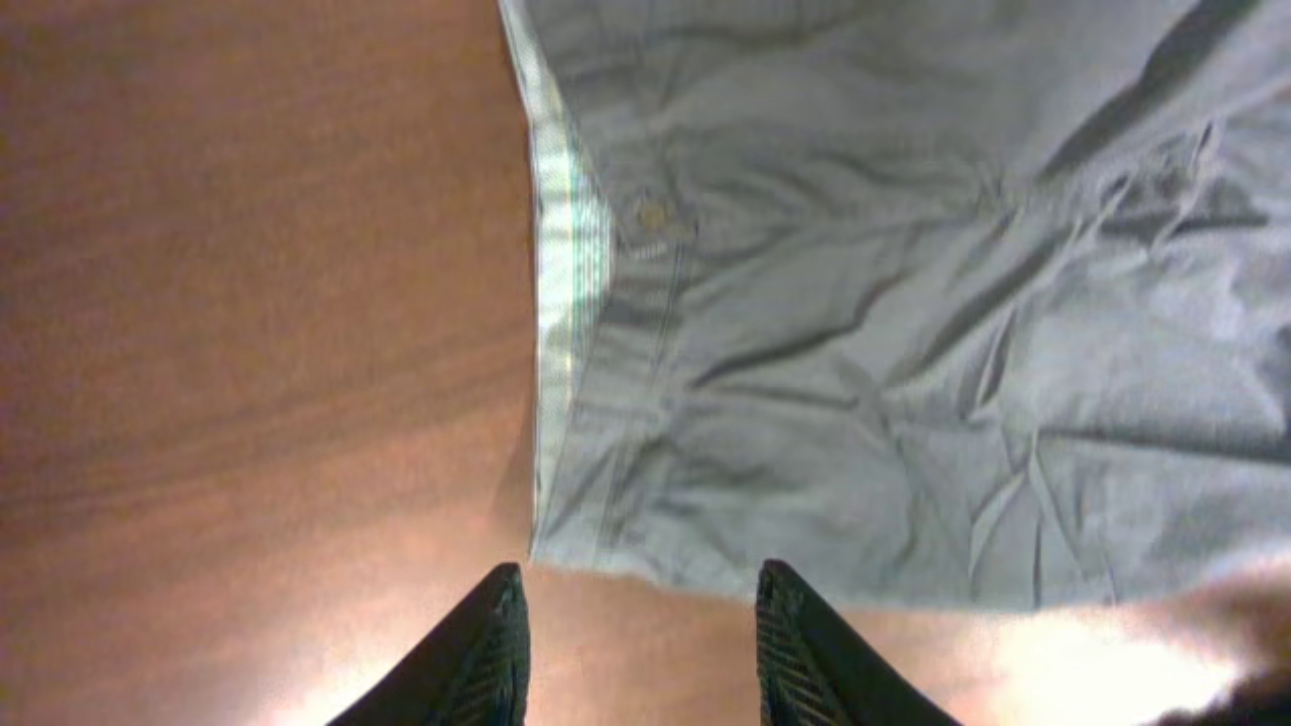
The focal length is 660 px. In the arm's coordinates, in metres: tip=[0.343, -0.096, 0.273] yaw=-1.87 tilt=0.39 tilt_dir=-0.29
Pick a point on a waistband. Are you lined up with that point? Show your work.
Waistband: at (569, 243)
Going straight down, the gripper lands at: (647, 391)
Offset right in the image ≈ -0.046 m
Offset up in the image ≈ 0.083 m
Image right, in the arm's axes = (cos(yaw), sin(yaw)) = (cos(-1.87), sin(-1.87)) = (-0.295, -0.956)
Image up, in the arm's axes = (-sin(yaw), cos(yaw)) = (0.956, -0.295)
Move = offset right × image right + offset up × image up = -0.046 × (-0.295, -0.956) + 0.083 × (0.956, -0.295) = (0.093, 0.019) m
New position = tip + move = (0.343, -0.096) + (0.093, 0.019) = (0.436, -0.077) m
Length of the move = √(0.093² + 0.019²) = 0.095 m
Lined up (within 0.02 m)? 0.095 ≥ 0.02, so no
